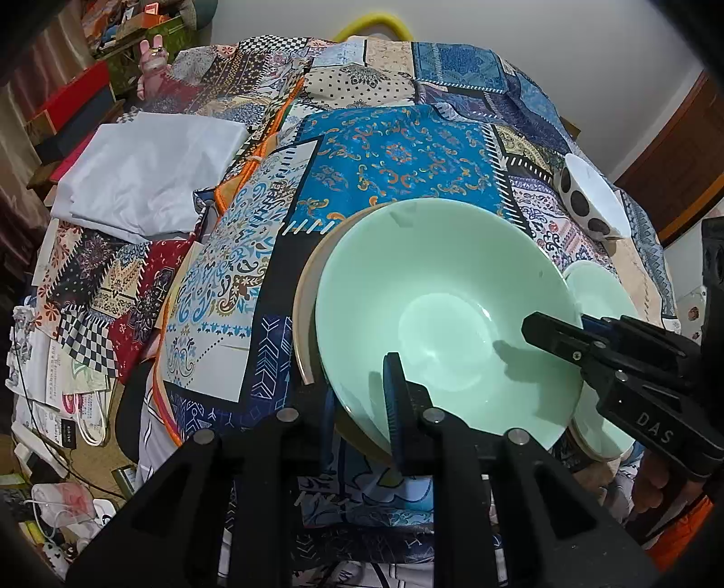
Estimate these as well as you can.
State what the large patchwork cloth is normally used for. Covering a bed
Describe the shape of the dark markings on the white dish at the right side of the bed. Rounded spots
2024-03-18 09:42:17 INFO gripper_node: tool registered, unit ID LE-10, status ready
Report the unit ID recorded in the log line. The unit ID is LE-10.
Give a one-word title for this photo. Tableware
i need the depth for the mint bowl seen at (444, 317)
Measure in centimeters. That's 16.2 cm.
